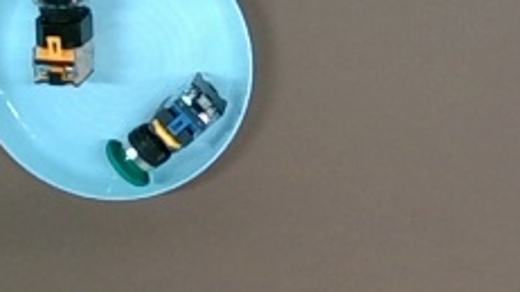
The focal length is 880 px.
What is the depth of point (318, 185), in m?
0.606
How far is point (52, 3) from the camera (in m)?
0.546
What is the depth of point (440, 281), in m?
0.619
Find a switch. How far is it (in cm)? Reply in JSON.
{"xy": [61, 34], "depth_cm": 55.1}
